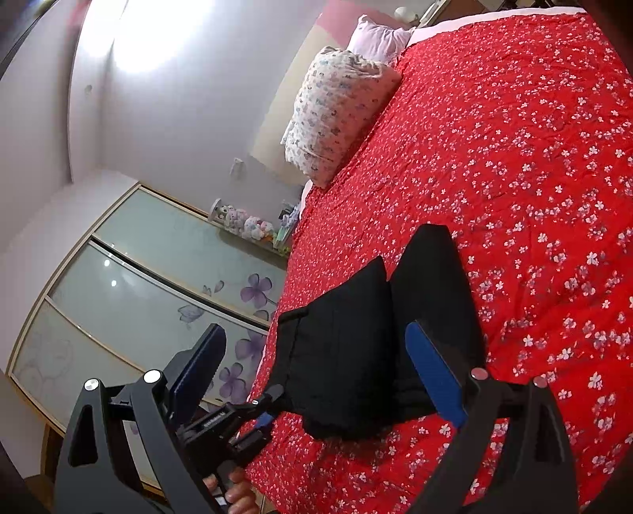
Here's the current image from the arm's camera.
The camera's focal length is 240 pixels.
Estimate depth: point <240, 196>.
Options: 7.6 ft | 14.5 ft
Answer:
7.6 ft
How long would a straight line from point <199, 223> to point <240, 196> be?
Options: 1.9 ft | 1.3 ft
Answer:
1.9 ft
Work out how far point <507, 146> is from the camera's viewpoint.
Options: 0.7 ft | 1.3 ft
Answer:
0.7 ft
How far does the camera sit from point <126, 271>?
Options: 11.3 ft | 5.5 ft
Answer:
5.5 ft
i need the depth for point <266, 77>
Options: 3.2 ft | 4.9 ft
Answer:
4.9 ft
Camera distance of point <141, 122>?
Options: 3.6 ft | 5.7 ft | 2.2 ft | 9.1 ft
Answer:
5.7 ft
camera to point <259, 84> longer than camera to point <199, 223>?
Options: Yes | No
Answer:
No
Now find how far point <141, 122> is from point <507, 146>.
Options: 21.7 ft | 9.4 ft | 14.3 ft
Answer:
9.4 ft
